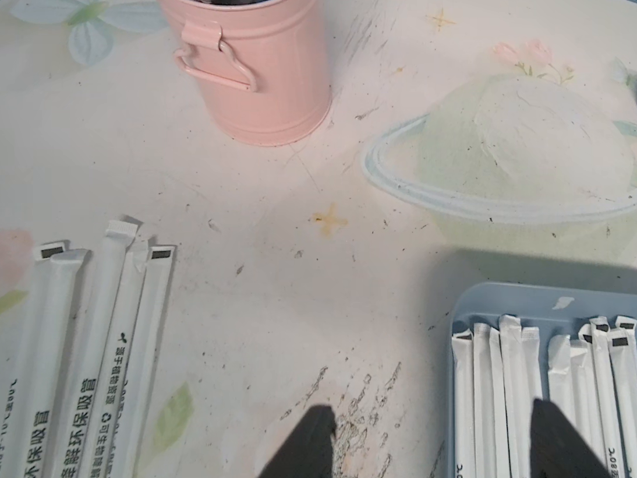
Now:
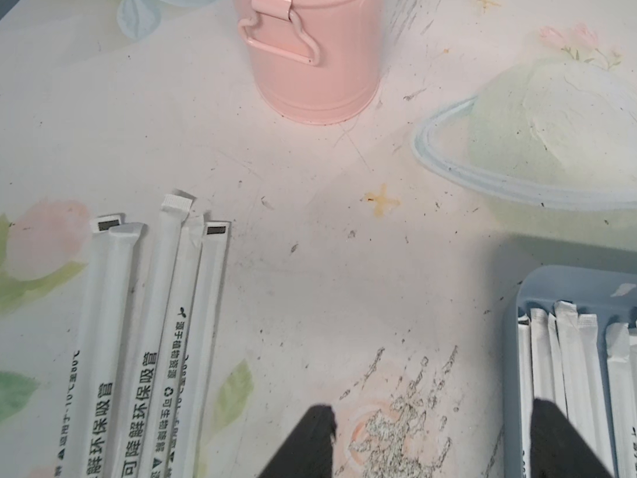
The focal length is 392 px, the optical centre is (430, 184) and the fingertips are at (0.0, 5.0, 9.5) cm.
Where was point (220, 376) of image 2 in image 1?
[160, 401]
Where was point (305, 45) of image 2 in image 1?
[241, 73]
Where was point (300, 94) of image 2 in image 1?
[246, 118]
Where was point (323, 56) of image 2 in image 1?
[261, 83]
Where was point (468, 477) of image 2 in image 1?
out of view
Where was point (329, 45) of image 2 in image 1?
[266, 72]
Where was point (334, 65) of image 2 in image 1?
[274, 90]
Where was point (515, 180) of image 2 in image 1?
[464, 196]
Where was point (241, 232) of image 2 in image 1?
[187, 255]
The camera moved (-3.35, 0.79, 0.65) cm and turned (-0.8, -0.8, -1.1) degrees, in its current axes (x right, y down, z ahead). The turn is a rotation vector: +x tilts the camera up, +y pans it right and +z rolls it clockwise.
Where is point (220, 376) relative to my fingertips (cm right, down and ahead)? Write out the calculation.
Match in image 1: (160, 401)
Lens distortion: small
With the camera's turn undone = (160, 401) rotated by (0.8, 0.8, 1.1) degrees = (166, 387)
Disparity in x = 166 - 220 = -54 px
Pixels from centre = 166 - 430 = -264 px
Depth = (focal length * move right - pixels from centre * move ahead) / disparity = (392 * (-3.35) - (-264) * 0.65) / (-54) = (-1313.2 - (-171.6)) / (-54) = -1141.6 / (-54) = 21.1 cm
Right of the camera ~ -11.3 cm
Down from the camera ~ 9.6 cm
From the fingertips = (right, down, depth) - fingertips = (-11.3, 9.6, 21.1) - (0.0, 5.0, 9.5) = (-11.3, 4.6, 11.6) cm
Would the fingertips close on that exact spot? no
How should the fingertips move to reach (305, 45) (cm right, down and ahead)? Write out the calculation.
Match in image 1: (241, 73)
Lens distortion: small
With the camera's turn undone = (241, 73) rotated by (0.8, 0.8, 1.1) degrees = (249, 64)
Disparity in x = 249 - 305 = -56 px
Pixels from centre = 249 - 430 = -181 px
Depth = (focal length * move right - pixels from centre * move ahead) / disparity = (392 * (-3.35) - (-181) * 0.65) / (-56) = (-1313.2 - (-117.65)) / (-56) = -1195.55 / (-56) = 21.3 cm
Right of the camera ~ -6.7 cm
Down from the camera ~ -7.1 cm
From the fingertips = (right, down, depth) - fingertips = (-6.7, -7.1, 21.3) - (0.0, 5.0, 9.5) = (-6.7, -12.1, 11.8) cm
Would the fingertips close on that exact spot? no
